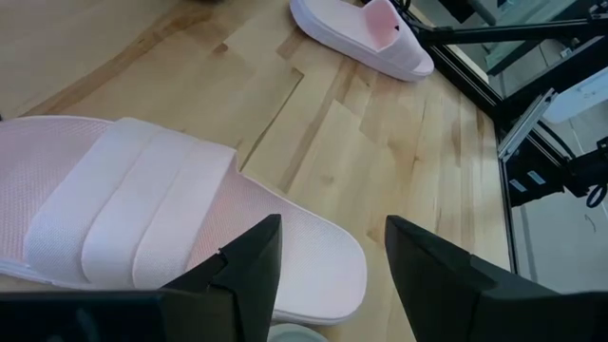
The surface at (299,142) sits 31 centimetres from the camera.
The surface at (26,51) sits 21 centimetres from the camera.
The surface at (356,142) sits 35 centimetres from the camera.
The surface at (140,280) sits 14 centimetres from the camera.
